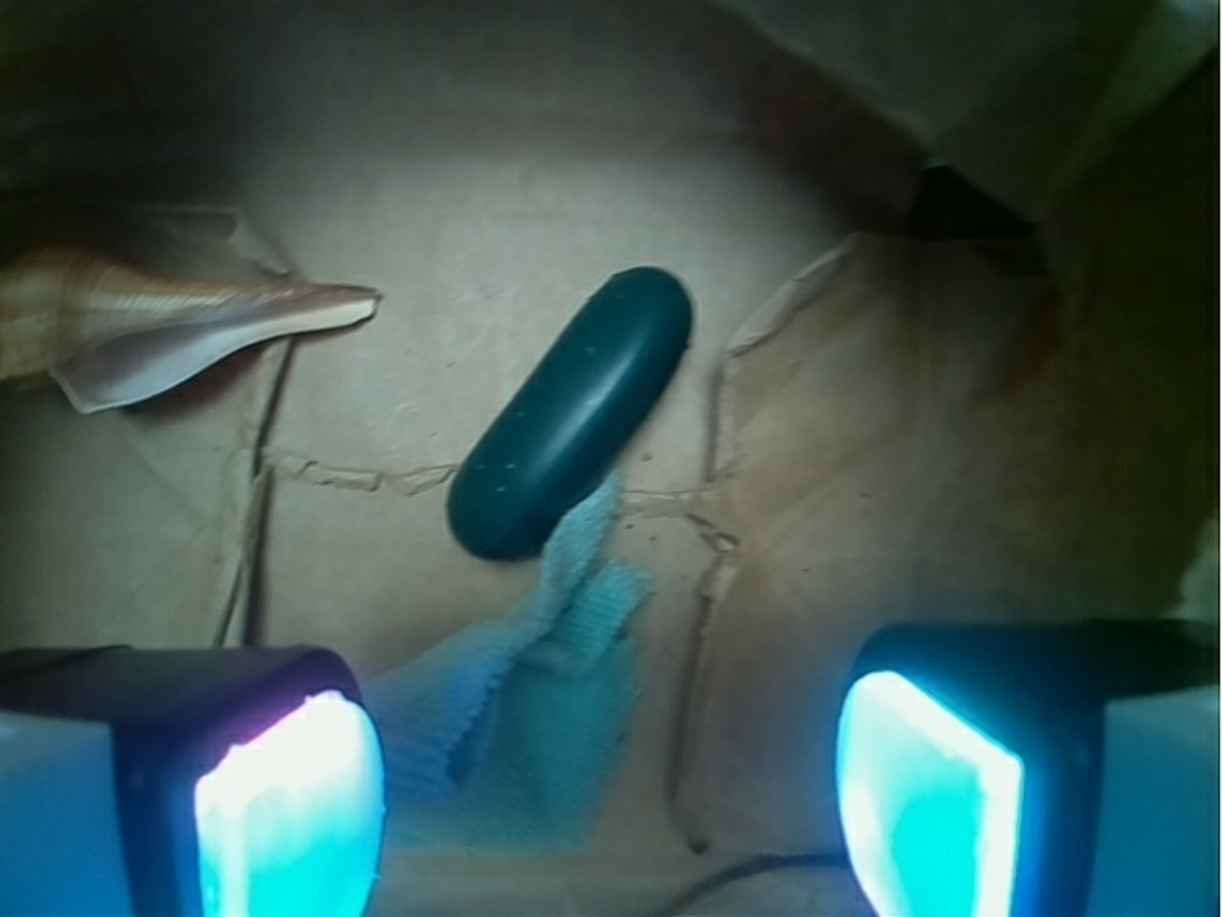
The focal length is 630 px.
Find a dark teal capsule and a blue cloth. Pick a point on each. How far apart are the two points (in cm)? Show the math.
Dark teal capsule: at (573, 407), depth ≈ 12.6 cm
Blue cloth: at (545, 698), depth ≈ 13.4 cm
Offset across the image ≈ 6.1 cm
Depth offset = 13.4 − 12.6 = 0.8 cm
Straight-line distance = √(offset across the image² + depth offset²) = √(6.1² + 0.8²) = 6.2 cm
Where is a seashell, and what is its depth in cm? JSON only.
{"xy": [170, 323], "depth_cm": 12.3}
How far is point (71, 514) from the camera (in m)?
0.136
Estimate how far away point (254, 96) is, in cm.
12.9
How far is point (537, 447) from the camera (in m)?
0.126
